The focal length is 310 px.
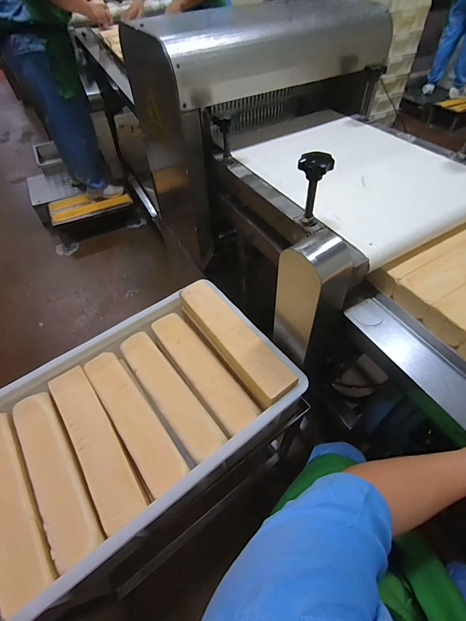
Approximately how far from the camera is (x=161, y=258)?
193.6 cm

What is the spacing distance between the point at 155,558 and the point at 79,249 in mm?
1842

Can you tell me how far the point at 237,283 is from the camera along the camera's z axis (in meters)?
1.070

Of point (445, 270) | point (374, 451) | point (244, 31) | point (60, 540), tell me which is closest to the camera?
point (60, 540)

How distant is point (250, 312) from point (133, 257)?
3.925 ft

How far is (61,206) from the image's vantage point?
6.941 ft

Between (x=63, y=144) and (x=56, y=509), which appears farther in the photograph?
(x=63, y=144)

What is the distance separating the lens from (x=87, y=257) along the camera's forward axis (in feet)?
6.724

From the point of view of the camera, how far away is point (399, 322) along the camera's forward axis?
57.9 cm

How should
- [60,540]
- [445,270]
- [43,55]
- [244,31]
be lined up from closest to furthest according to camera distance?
[60,540], [445,270], [244,31], [43,55]

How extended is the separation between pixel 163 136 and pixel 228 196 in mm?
332

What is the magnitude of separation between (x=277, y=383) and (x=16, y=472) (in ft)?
1.739

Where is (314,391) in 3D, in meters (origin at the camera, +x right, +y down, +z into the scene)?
(0.288, 0.288, 1.090)

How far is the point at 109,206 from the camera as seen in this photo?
218.3cm

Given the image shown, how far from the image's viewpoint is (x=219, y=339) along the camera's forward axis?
2.262 ft

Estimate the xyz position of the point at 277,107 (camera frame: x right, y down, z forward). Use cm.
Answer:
(15.9, -72.9, 110.0)

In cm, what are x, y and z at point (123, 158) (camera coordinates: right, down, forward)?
(-76.9, -107.5, 216.6)

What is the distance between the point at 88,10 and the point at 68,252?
130.4 centimetres

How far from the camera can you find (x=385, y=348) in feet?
1.779

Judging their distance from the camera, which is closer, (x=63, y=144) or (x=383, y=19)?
(x=383, y=19)

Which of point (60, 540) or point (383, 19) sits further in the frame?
point (383, 19)

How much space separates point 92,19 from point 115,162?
2.856 feet

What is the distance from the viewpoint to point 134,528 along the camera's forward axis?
50.7 cm
